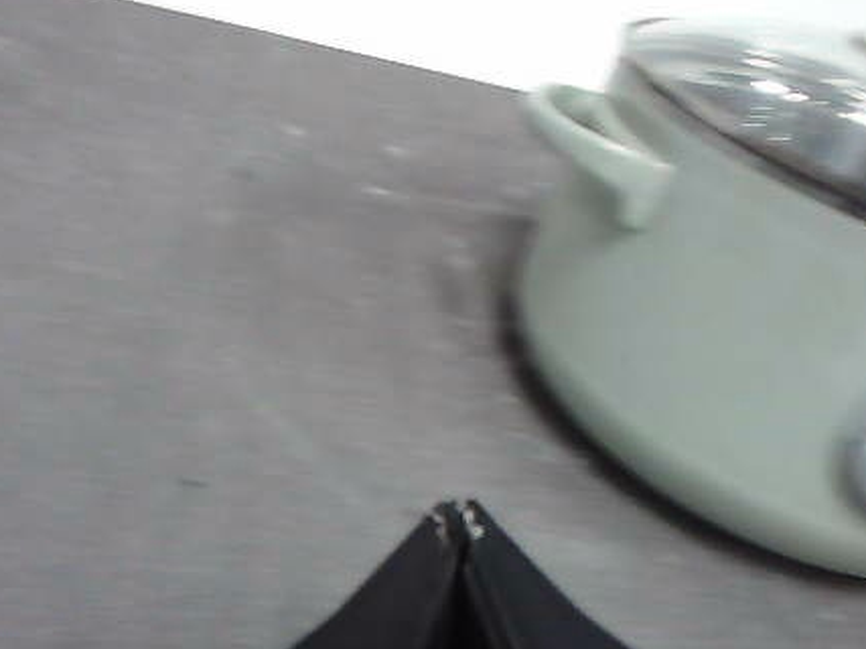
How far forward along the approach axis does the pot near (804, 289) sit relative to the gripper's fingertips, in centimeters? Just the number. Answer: 15.5
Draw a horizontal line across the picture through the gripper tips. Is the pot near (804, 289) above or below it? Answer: above
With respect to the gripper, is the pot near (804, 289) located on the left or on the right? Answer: right
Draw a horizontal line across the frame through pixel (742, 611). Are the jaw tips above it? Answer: yes
